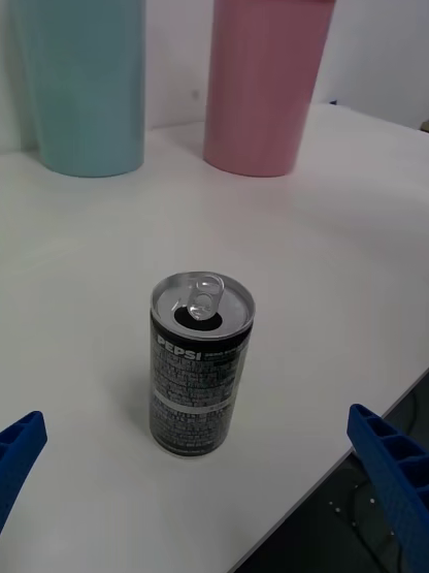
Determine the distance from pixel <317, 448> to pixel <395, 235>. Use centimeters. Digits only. 33.6
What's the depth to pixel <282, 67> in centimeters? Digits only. 53.6
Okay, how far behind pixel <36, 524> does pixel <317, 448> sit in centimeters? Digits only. 5.5
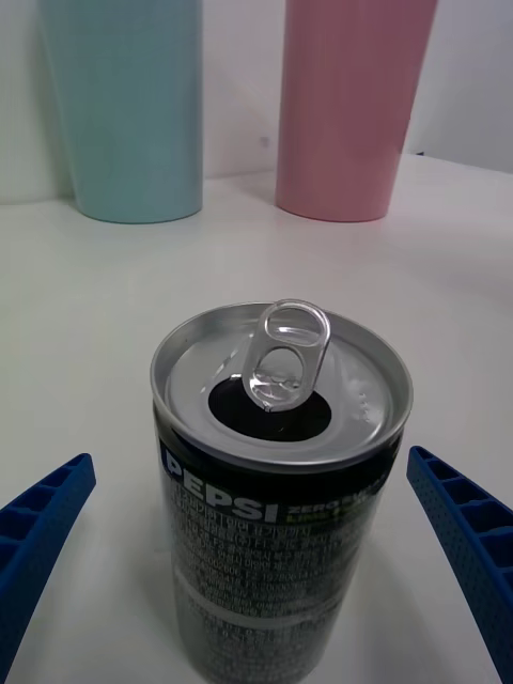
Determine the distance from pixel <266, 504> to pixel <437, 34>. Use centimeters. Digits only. 103.5
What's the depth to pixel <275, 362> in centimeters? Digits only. 9.1
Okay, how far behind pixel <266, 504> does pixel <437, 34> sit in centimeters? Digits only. 74.1
